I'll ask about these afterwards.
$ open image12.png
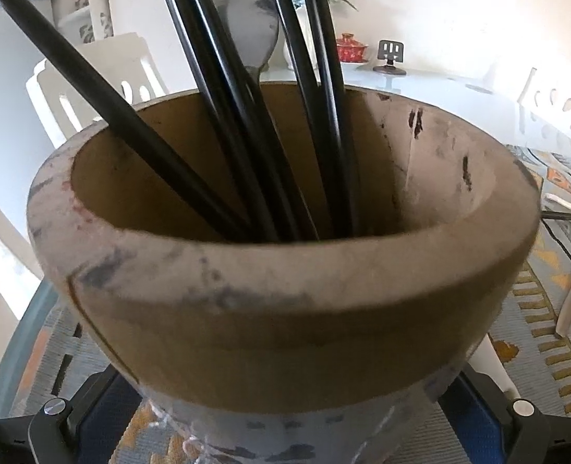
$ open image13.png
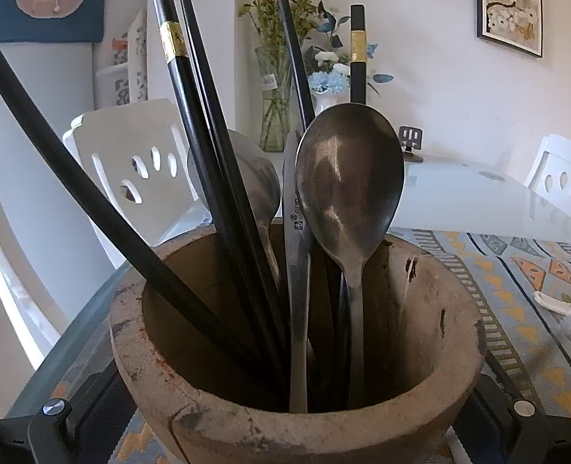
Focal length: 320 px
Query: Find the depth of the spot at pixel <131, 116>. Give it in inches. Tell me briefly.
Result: 19.5 inches from the camera.
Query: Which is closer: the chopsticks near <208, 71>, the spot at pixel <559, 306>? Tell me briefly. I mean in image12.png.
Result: It looks like the chopsticks near <208, 71> is nearer.
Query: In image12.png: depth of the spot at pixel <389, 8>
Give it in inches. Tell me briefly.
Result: Somewhere near 28.0 inches.
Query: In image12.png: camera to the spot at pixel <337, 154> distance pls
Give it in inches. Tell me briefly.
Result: Depth: 3.2 inches.
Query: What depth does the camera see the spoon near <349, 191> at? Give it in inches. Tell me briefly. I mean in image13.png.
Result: The camera is 3.5 inches from the spoon near <349, 191>.
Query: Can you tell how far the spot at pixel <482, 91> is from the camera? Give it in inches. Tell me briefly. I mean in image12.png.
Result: 26.4 inches or so.
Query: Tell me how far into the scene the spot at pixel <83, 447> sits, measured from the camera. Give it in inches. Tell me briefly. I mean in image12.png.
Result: The spot at pixel <83, 447> sits about 2.1 inches away.
